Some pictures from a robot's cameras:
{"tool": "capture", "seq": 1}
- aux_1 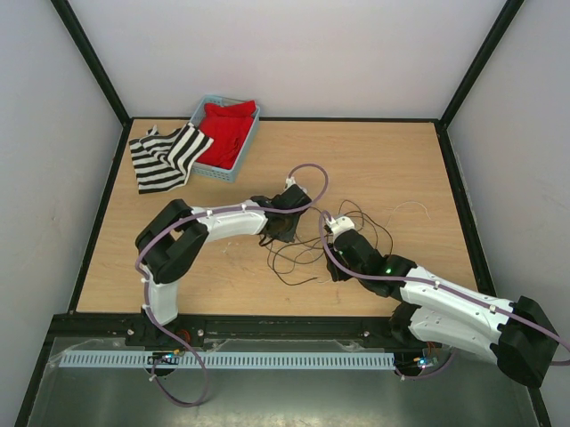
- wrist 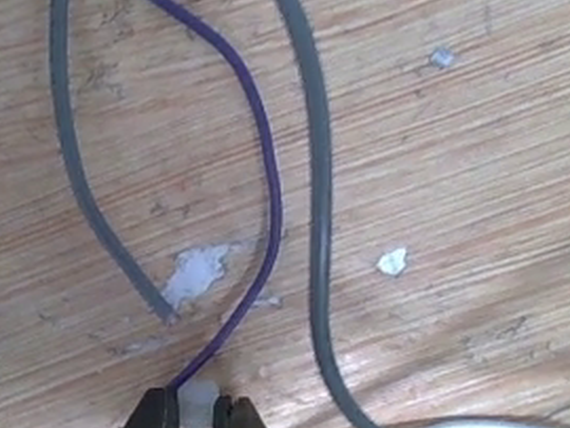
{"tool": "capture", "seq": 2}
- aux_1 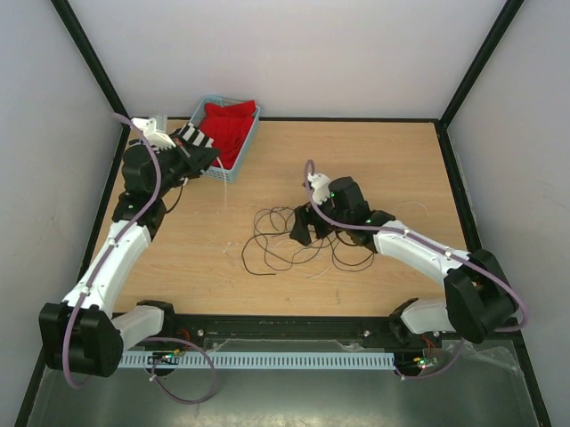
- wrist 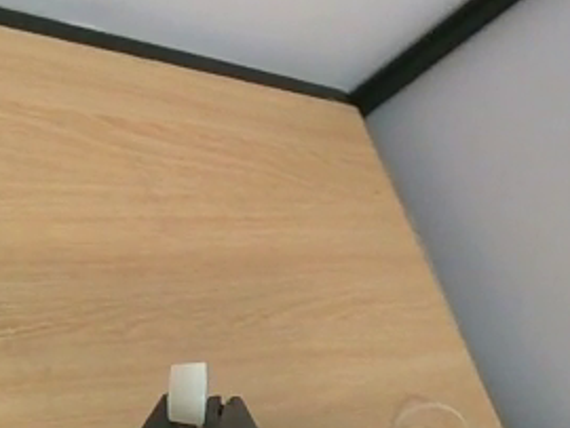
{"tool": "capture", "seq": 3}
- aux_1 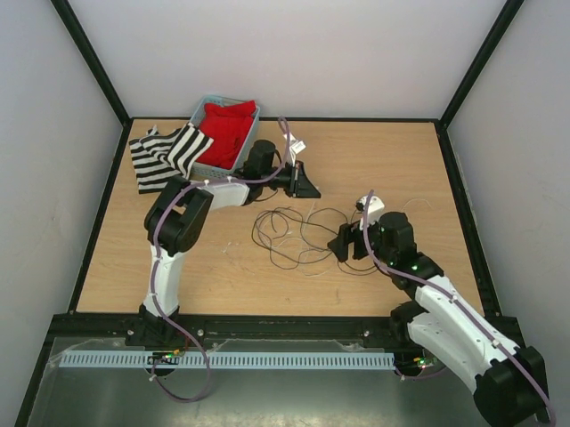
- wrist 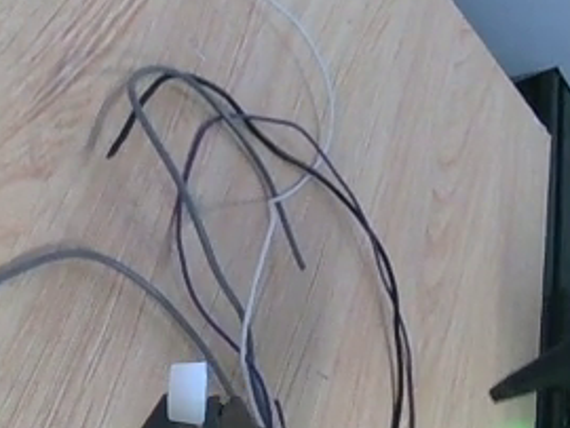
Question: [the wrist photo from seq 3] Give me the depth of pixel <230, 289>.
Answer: about 320 mm

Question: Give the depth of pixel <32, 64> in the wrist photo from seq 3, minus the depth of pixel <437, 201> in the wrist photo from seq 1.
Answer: 134 mm

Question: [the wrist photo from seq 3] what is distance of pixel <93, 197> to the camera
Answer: about 281 mm

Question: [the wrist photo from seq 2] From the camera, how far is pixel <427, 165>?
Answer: about 990 mm

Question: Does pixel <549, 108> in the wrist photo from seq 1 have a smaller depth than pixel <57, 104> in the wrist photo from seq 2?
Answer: yes

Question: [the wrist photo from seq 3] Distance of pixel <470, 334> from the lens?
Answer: about 456 mm

